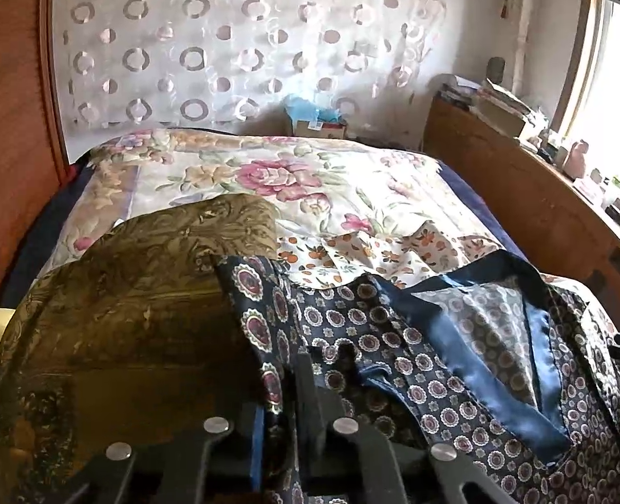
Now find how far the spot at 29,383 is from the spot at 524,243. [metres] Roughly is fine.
About 1.76 metres, straight-line.

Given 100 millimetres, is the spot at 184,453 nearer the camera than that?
Yes.

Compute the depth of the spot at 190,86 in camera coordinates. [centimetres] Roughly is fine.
It's 146 centimetres away.

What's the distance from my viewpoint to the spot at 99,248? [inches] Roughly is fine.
Somewhere near 7 inches.

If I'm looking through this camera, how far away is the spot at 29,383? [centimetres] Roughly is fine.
11 centimetres, roughly.

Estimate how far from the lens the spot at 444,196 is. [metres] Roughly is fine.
Estimated at 1.10 metres.

